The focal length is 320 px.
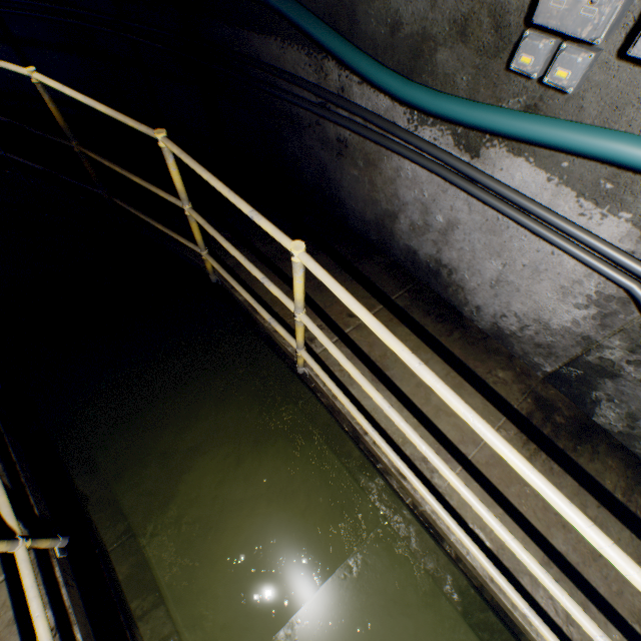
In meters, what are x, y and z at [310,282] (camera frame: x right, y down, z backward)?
(-0.09, -0.34, -2.92)

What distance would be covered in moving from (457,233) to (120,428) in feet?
11.5

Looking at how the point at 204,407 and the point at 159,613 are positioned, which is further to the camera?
the point at 204,407

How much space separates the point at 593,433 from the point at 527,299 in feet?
3.52

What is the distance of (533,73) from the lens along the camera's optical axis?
1473 mm

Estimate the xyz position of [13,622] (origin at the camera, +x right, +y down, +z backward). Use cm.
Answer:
(-158, 155, -164)

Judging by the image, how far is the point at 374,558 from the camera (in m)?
2.65

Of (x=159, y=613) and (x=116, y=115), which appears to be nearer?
(x=116, y=115)

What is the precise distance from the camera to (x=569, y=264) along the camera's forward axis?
1.90 m

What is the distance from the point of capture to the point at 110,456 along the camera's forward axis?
117 inches

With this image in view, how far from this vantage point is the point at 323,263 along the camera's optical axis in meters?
3.06

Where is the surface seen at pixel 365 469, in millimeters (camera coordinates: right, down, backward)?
(402, 1341, -2891)

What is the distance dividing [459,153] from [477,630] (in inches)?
132

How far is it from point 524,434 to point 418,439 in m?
1.27

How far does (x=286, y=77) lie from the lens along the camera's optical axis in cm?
258

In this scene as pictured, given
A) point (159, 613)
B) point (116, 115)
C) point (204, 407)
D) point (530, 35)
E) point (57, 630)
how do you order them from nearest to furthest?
point (530, 35) → point (57, 630) → point (116, 115) → point (159, 613) → point (204, 407)

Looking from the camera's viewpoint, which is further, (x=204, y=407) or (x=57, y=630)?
(x=204, y=407)

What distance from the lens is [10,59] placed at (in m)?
3.90

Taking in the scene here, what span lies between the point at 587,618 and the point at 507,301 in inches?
69.7

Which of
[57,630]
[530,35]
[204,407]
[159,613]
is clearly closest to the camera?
[530,35]

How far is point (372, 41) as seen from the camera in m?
2.04

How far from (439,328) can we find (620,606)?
191 centimetres

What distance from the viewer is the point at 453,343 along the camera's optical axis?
2.64m
